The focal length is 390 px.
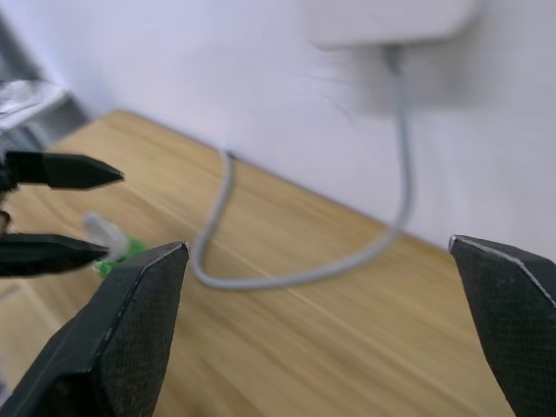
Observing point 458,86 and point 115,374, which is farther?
point 458,86

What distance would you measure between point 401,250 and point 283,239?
3.93 inches

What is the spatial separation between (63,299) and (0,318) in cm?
5.8

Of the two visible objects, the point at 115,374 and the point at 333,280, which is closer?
the point at 115,374

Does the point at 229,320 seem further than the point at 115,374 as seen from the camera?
Yes

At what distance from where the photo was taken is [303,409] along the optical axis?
0.808 ft

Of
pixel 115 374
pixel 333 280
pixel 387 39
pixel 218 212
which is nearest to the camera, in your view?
pixel 115 374

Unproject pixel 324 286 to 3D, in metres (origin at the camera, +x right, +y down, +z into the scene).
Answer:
(0.037, 0.061, 0.300)

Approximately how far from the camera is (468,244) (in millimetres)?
94

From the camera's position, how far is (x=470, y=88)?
0.669ft

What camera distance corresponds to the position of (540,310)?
0.066 m

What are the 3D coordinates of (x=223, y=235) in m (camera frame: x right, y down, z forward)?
(-0.050, 0.026, 0.362)

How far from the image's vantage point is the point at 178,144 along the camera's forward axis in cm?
47.8

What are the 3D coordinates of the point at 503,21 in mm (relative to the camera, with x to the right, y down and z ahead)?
(105, -87, 174)

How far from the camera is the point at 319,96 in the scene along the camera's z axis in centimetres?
28.6

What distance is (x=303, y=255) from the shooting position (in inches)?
12.64

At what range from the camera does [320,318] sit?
0.284m

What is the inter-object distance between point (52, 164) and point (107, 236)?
0.067m

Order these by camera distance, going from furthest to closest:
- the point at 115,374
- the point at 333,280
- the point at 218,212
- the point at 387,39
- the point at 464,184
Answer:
the point at 218,212
the point at 333,280
the point at 464,184
the point at 387,39
the point at 115,374

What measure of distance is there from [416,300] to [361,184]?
4.01 inches

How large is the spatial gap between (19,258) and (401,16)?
231 millimetres

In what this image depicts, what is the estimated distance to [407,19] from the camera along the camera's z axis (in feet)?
0.561

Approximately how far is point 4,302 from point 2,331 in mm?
33
